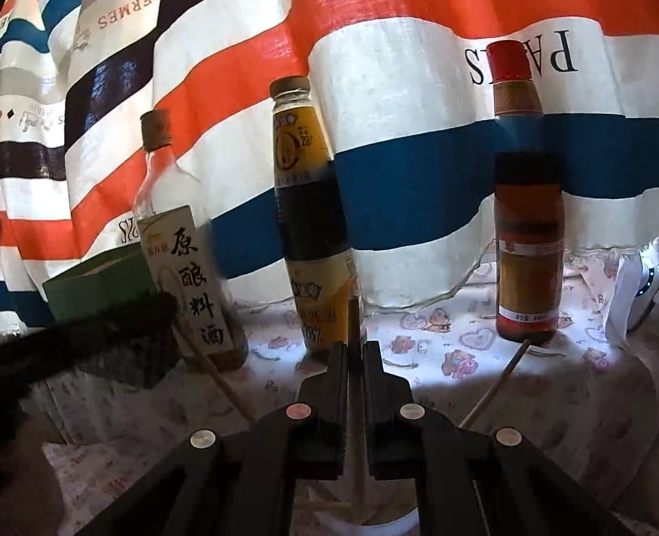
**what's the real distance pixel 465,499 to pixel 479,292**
approx. 293 millimeters

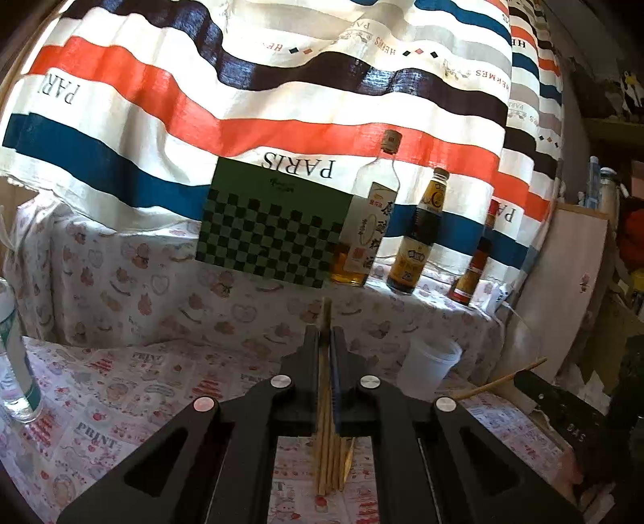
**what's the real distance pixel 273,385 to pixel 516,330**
approx. 656 millimeters

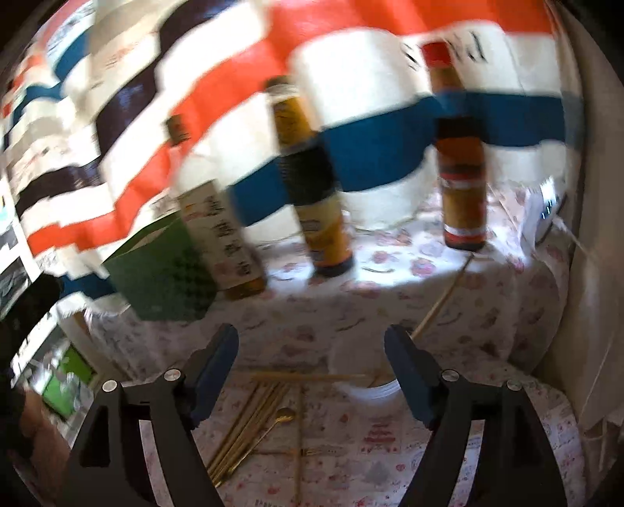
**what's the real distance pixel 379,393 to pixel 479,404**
approx. 170 millimeters

